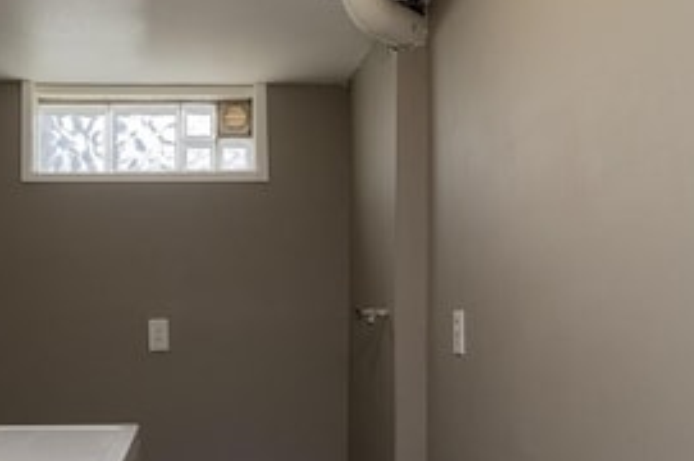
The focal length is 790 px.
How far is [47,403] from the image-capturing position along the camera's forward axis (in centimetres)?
297

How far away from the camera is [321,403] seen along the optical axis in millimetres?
3185

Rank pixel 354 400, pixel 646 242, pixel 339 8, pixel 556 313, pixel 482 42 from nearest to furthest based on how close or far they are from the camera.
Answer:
1. pixel 646 242
2. pixel 556 313
3. pixel 482 42
4. pixel 339 8
5. pixel 354 400

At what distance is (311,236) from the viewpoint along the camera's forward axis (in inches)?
128

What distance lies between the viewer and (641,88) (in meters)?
1.33

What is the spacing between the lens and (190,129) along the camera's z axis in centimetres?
328

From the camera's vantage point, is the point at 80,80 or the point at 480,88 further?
the point at 80,80

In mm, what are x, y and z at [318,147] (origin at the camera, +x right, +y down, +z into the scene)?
(-133, -328, 3299)

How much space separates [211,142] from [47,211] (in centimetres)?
73

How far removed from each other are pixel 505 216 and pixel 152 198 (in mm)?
1736

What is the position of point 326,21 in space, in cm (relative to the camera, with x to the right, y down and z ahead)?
(-8, -65, 263)

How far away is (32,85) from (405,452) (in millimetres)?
2049

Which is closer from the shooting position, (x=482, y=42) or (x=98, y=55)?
(x=482, y=42)

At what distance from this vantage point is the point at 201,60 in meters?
2.92

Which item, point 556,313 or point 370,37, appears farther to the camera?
point 370,37

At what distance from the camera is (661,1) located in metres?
1.29

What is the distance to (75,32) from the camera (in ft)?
8.38

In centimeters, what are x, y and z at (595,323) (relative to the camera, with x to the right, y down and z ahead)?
(41, 17, 142)

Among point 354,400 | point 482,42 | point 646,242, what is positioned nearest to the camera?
point 646,242

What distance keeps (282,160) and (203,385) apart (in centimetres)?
98

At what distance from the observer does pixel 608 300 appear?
4.55 feet

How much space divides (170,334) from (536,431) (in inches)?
72.8

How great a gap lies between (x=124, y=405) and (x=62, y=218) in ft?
2.63
